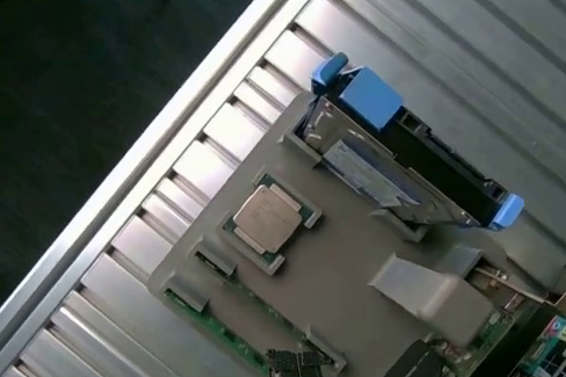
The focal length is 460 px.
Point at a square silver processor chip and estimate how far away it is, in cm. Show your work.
Pixel: (267, 218)
Opposite edges: (247, 199), (291, 236)
Size in the image = √((291 − 247)² + (236 − 199)²) = 57 px
Actual size ≈ 4.4 cm
Distance from the camera = focal length × actual size / size in the image = 460 × 4.4 / 57 = 35.5 cm
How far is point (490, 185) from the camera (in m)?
0.222
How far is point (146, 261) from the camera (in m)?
0.373
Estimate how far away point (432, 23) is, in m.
0.383
